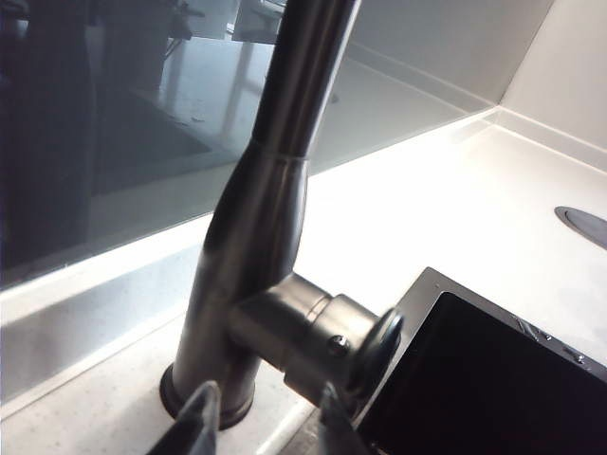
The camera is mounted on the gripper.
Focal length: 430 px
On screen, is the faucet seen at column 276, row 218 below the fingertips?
No.
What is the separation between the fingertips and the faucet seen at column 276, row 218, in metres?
Looks like 0.082 m.
